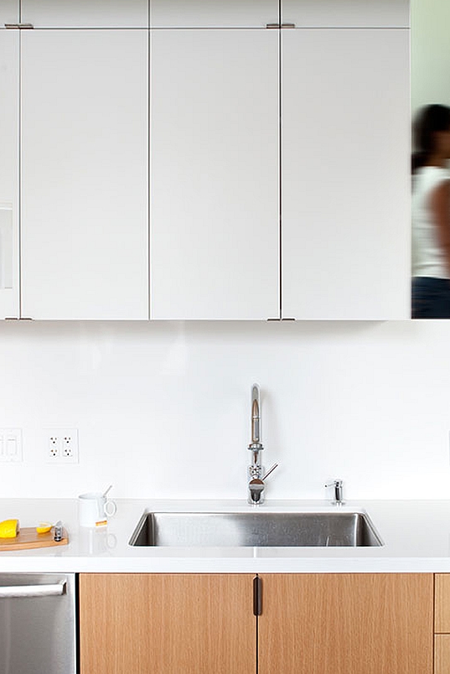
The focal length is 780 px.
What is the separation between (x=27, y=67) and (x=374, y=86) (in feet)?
3.34

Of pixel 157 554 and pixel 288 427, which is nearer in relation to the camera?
pixel 157 554

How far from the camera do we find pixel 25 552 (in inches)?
83.4

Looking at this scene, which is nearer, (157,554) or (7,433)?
(157,554)

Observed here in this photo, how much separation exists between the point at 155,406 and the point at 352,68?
124 centimetres

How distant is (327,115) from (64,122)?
2.54 feet

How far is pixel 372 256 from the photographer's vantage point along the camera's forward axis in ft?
7.44

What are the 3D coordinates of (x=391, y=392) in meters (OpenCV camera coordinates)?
(0.56, 0.19, 2.60)

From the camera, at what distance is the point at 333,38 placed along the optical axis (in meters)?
2.25

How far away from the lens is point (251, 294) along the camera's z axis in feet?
7.55

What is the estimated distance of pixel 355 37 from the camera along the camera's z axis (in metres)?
2.25

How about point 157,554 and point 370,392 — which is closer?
point 157,554

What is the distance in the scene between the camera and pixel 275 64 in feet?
7.44

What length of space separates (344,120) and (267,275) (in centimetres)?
51

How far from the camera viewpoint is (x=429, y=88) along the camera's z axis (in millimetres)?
2579

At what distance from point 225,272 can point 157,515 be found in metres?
0.81

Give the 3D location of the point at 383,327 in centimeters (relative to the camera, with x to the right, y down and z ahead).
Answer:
(53, -3, 260)

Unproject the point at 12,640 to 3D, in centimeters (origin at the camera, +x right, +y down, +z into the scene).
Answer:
(-54, 78, 207)

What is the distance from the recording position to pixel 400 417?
2.60m

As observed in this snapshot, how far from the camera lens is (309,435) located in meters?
2.61

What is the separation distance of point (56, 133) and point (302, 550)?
4.52 ft
